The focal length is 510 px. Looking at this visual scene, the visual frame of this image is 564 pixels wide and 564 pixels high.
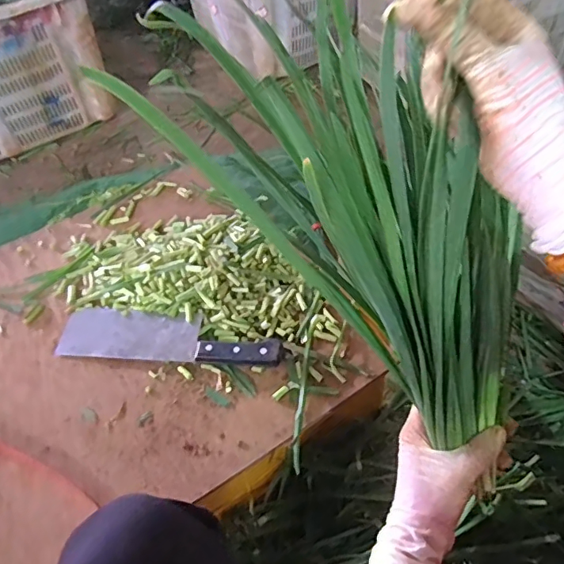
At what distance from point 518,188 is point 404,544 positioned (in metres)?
0.257

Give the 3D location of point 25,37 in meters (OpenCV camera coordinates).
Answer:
(-0.595, -0.568, 1.189)

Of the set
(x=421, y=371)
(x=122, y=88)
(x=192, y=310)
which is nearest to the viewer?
(x=122, y=88)

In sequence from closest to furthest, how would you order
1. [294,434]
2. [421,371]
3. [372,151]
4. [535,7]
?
[372,151], [421,371], [294,434], [535,7]

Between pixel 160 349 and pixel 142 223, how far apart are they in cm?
23.2

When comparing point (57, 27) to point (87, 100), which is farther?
point (87, 100)

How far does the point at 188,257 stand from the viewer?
675 mm

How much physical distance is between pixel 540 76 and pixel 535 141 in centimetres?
3.6

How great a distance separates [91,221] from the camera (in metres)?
0.764

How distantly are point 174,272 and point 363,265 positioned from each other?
1.237 ft

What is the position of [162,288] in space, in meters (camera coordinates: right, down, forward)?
(-0.148, 0.008, 0.637)

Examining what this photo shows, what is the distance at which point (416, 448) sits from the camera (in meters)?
0.405

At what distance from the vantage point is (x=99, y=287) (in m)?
0.666

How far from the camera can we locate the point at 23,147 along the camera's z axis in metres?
1.354

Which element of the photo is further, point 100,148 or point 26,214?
point 100,148

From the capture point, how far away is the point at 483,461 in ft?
1.269

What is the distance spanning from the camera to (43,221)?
1190 mm

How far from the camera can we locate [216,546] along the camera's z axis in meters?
0.365

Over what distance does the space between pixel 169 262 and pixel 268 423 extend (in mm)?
257

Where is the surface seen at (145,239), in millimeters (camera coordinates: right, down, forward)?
(-193, -60, 724)

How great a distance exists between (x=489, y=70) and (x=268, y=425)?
1.306ft

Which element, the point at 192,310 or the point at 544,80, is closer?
the point at 544,80

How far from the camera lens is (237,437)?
53.7 cm
